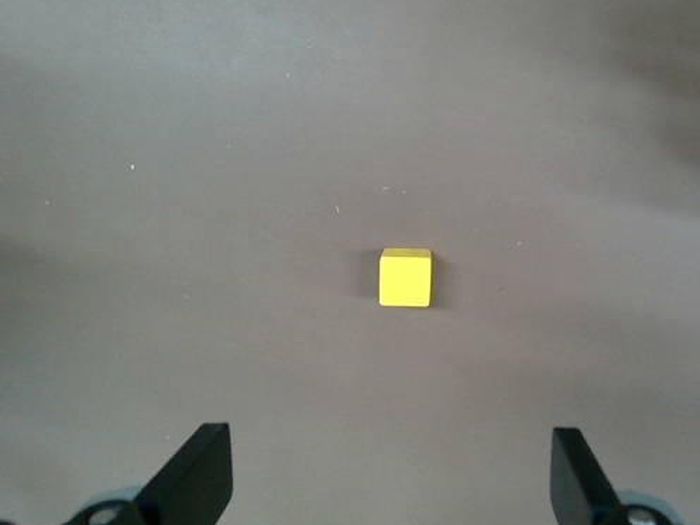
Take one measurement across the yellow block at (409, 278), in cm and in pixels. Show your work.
Physical span ~ 4.9 cm
Endpoints: (380, 278), (431, 278)
Span in the image = 431 - 380 = 51 px
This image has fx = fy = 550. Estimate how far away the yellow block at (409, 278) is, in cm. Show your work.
Distance = focal length * physical span / span in the image = 550 * 4.9 / 51 = 52.8 cm
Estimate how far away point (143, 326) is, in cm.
59.9
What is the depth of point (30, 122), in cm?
56.3
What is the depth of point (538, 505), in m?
0.628
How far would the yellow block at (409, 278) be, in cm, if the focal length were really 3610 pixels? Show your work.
Distance = focal length * physical span / span in the image = 3610 * 4.9 / 51 = 346.8 cm
